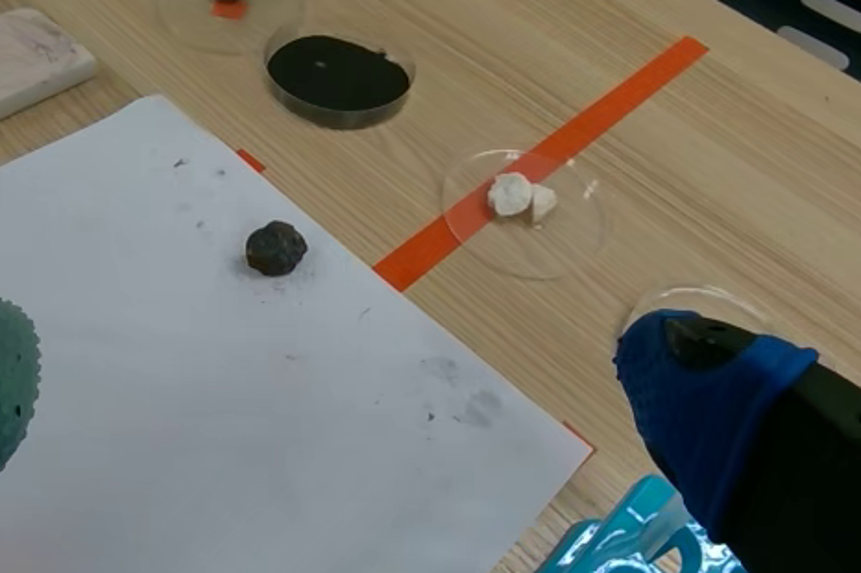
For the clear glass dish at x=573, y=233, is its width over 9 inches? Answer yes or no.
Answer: No
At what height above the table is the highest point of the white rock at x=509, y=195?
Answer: About 0.6 inches
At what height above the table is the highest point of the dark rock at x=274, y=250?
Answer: About 0.7 inches
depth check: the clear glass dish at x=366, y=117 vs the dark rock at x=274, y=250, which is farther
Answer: The clear glass dish
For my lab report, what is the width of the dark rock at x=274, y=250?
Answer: About 1.1 inches
